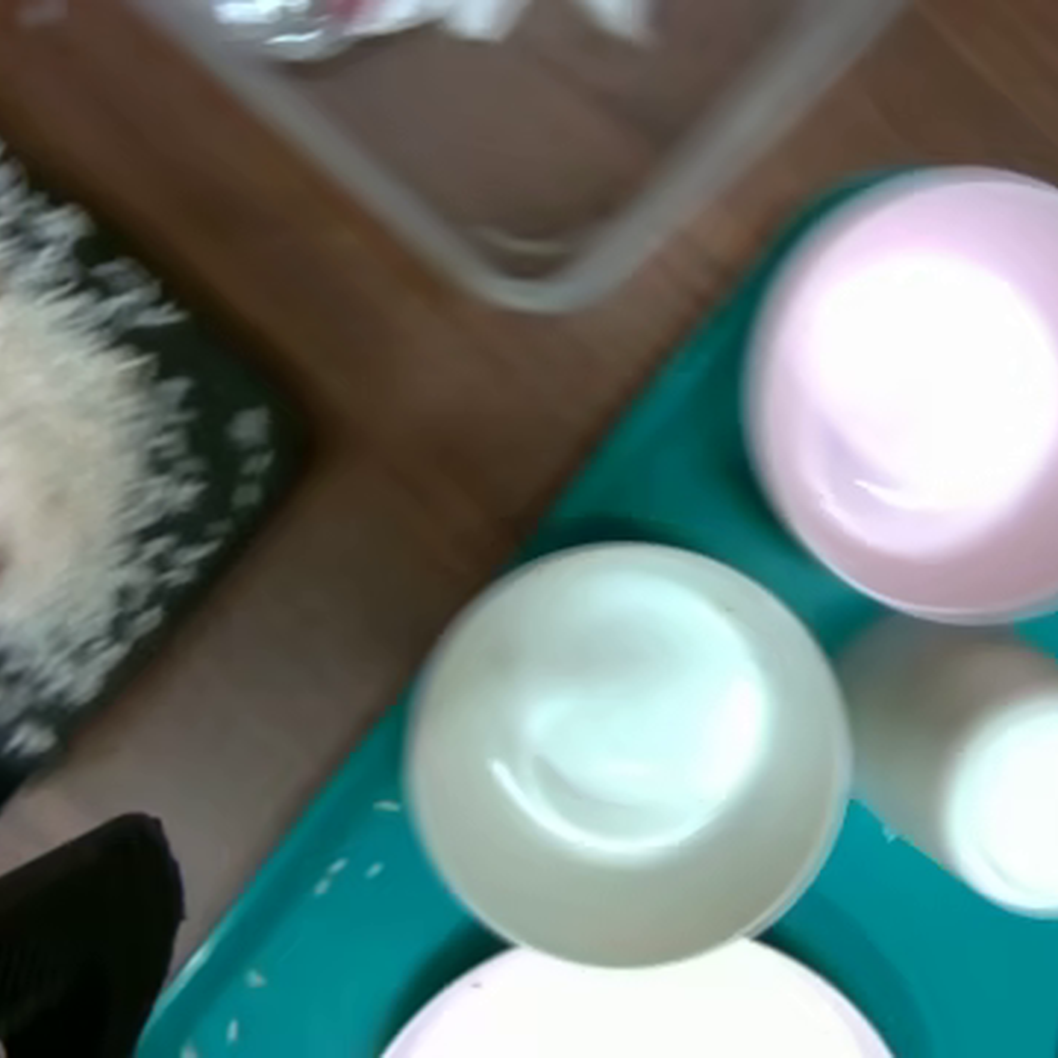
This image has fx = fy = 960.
estimated width of the white bowl at (627, 718) (meters) ... 0.120
distance camera to the white bowl at (627, 718) (meters) ... 0.298
